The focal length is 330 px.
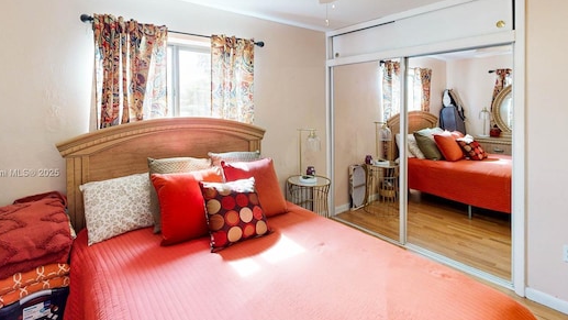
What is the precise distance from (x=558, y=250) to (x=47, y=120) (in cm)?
359

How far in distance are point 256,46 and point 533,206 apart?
2650mm

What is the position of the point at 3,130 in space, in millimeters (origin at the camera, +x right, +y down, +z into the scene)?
(-1776, -187, 1995)

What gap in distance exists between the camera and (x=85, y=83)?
2280mm

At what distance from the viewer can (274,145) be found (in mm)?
3453

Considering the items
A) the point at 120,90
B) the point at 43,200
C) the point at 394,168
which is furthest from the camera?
the point at 394,168

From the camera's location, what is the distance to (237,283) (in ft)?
4.77

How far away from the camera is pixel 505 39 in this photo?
247 cm

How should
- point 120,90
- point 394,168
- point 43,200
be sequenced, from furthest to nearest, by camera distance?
point 394,168 > point 120,90 > point 43,200

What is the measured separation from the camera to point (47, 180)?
7.10 feet

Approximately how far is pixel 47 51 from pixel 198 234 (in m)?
1.59

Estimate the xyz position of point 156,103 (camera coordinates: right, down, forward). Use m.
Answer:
(-1.00, -0.43, 2.52)

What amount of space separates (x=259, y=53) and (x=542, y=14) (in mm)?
2194

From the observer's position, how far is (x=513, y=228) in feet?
8.25

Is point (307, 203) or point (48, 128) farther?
point (307, 203)

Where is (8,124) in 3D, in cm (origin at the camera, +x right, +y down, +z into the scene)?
(-176, -22, 201)

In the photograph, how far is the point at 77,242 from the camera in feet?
6.37

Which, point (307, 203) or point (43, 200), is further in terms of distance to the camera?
point (307, 203)

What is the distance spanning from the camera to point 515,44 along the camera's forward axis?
7.97ft

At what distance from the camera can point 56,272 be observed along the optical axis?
171cm

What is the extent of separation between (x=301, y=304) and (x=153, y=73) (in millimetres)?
2038

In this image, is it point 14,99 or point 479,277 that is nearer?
point 14,99

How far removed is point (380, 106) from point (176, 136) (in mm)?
2087
